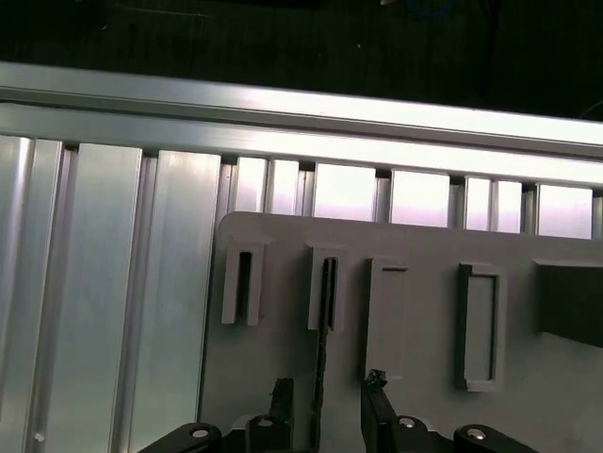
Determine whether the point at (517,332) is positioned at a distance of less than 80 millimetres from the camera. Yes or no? No.
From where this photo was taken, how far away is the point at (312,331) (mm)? 179 millimetres.
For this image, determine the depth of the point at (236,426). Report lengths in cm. 11.8 centimetres.
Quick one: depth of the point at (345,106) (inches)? 7.5 inches.
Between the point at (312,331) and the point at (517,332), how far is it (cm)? 10.3 centimetres.
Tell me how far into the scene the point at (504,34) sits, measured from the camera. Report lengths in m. 1.069 metres.
